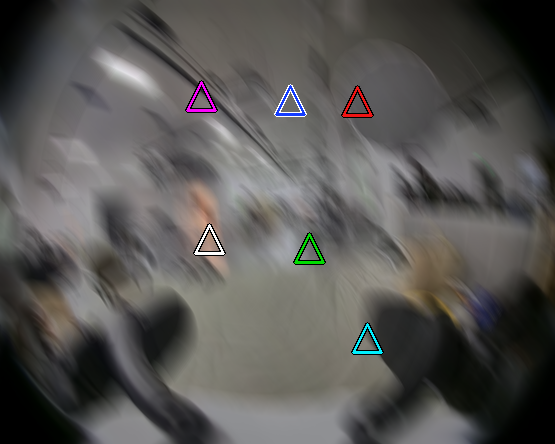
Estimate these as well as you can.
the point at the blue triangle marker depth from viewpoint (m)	5.31
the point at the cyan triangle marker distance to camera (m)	0.40
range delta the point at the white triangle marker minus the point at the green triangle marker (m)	2.66
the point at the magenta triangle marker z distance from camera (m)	4.12
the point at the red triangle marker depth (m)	0.89
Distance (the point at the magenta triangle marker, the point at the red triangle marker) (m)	5.67
